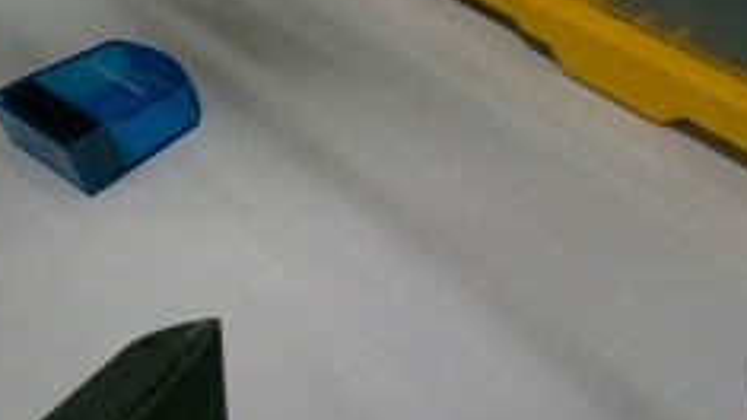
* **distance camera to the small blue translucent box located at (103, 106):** 9.9in
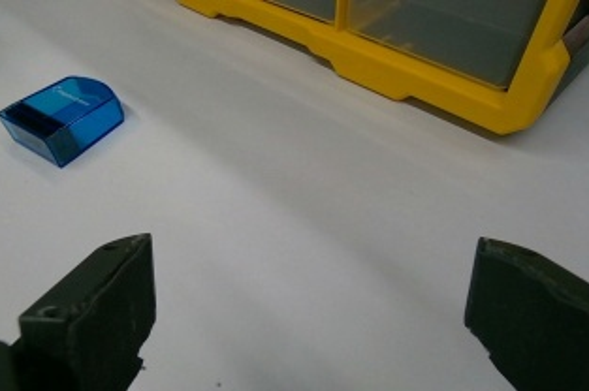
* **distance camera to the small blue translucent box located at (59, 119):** 9.6in
